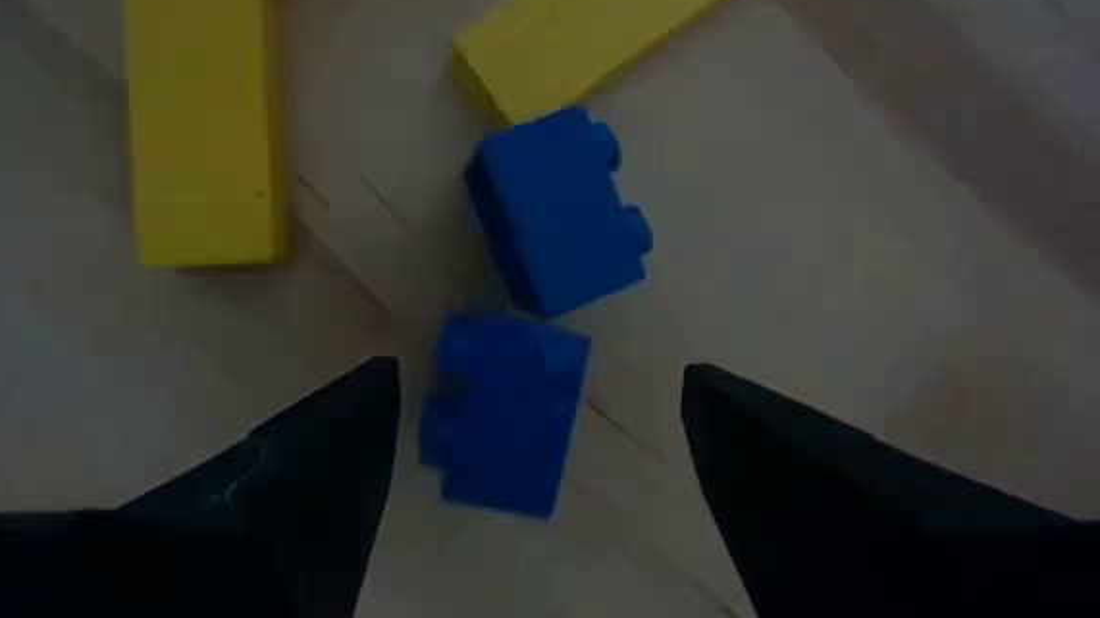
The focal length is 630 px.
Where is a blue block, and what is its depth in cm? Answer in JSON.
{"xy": [571, 241], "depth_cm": 10.5}
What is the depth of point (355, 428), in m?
0.081
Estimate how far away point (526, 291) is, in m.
0.112
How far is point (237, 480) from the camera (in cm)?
6.3
